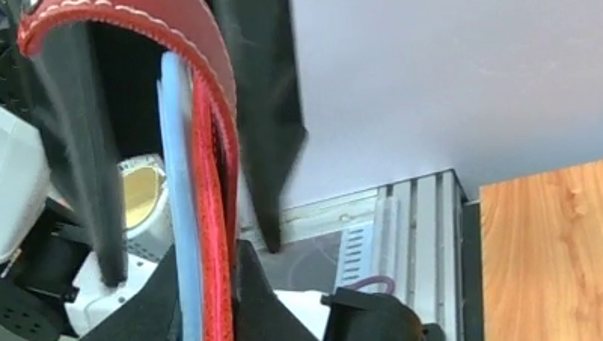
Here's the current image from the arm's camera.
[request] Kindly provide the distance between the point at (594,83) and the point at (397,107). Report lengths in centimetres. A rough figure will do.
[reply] 19 cm
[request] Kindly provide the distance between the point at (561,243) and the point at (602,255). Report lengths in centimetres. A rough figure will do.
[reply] 4 cm
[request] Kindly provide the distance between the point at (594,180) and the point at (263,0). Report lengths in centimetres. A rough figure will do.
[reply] 56 cm
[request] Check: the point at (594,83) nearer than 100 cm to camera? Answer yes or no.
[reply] yes
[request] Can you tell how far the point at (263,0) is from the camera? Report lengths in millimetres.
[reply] 173 mm
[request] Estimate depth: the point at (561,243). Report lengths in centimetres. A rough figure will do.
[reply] 62 cm
